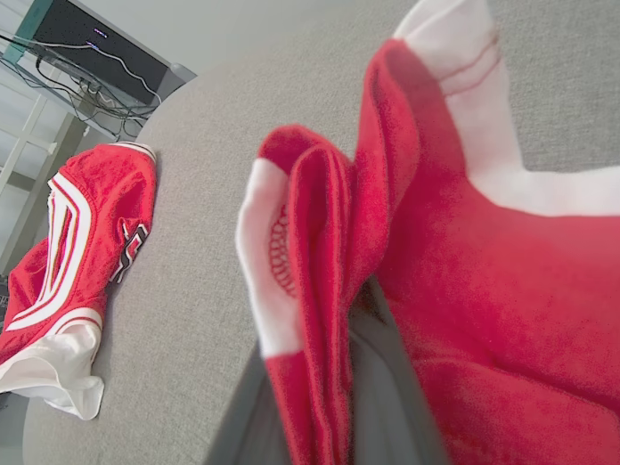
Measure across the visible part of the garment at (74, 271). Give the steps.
True size ≈ 24.1 cm
Opposite edges: (38, 397), (111, 143)
Size in the image = √((111 - 38)² + (397 - 143)²) = 264 px
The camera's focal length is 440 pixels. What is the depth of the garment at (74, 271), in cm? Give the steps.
Depth = focal length · true size / size in the image = 440 · 24.1 / 264 = 40.2 cm
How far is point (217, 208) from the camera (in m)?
0.34
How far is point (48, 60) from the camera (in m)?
1.40
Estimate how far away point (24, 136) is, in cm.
206.6
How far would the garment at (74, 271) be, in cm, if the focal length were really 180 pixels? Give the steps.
Depth = focal length · true size / size in the image = 180 · 24.1 / 264 = 16.4 cm
